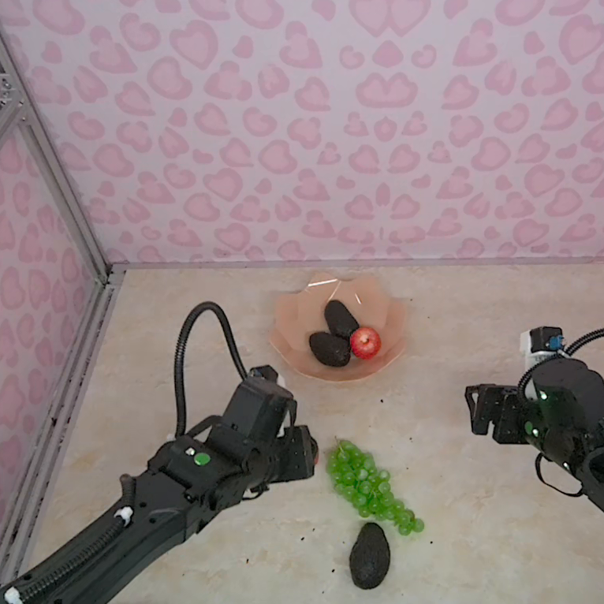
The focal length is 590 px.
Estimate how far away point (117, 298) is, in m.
1.200
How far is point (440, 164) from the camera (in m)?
1.085
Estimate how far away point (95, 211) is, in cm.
116.7
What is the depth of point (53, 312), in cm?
110.3
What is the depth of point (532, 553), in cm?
85.8
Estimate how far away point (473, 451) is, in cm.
96.3
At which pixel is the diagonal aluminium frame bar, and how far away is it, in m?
(2, 109), 0.908 m
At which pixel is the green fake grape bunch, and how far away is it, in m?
(351, 469), 0.907 m
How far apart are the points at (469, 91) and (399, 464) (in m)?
0.627
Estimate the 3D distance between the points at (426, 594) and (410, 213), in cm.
68.7
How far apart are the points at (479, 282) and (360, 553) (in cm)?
61.2
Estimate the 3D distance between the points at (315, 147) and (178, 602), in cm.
76.4
